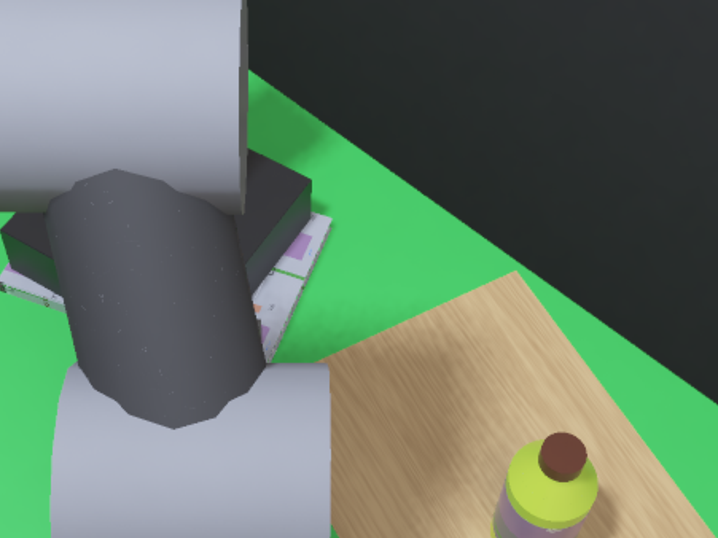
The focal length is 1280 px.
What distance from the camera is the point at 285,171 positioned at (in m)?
1.042

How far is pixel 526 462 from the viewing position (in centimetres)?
86.5

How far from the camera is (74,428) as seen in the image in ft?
1.678

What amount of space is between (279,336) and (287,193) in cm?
11.6

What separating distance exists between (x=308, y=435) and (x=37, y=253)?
1.754 ft

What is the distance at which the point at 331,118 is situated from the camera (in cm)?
186.1

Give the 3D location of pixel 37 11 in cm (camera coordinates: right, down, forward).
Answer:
(-12.5, -10.0, 49.5)

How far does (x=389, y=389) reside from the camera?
1013 mm

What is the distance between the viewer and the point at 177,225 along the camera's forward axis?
511 millimetres

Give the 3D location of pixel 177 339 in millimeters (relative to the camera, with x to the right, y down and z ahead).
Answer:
(-73, 28, 512)

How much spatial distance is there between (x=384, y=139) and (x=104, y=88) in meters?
1.322

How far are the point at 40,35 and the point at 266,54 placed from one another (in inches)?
55.24

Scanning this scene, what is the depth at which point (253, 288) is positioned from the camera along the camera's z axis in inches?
40.76

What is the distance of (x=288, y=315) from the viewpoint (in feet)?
3.430
